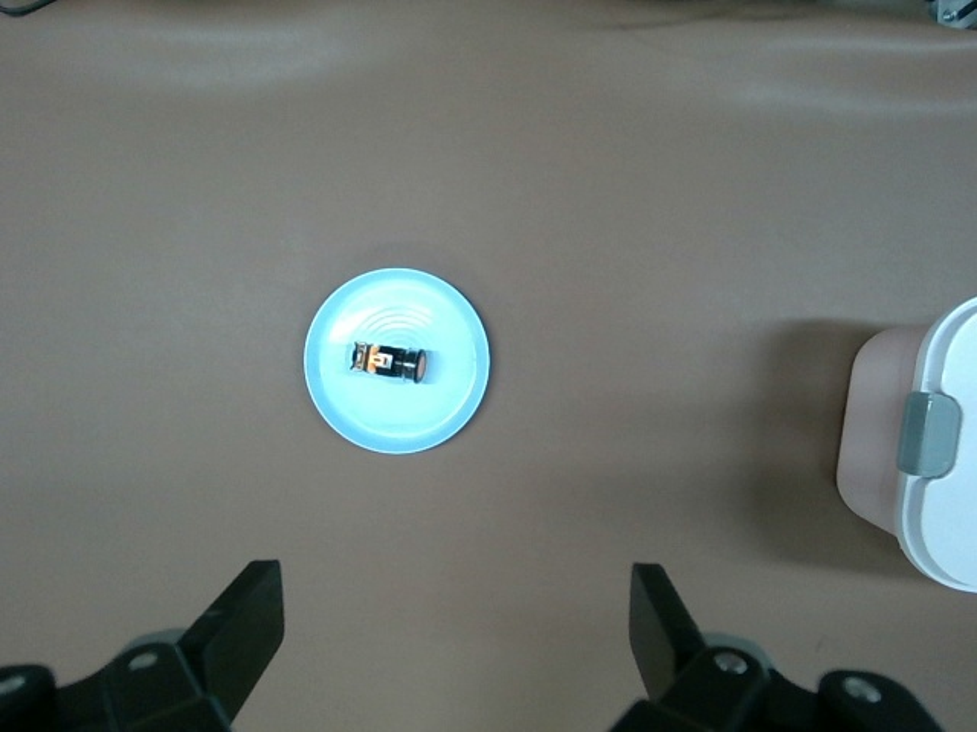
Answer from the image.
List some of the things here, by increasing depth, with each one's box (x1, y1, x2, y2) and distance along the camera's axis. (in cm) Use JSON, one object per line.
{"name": "white plastic container", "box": [837, 299, 977, 592], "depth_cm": 45.7}
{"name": "black battery", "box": [350, 342, 427, 383], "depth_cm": 57.1}
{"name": "blue plate", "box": [304, 268, 490, 454], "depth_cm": 59.9}

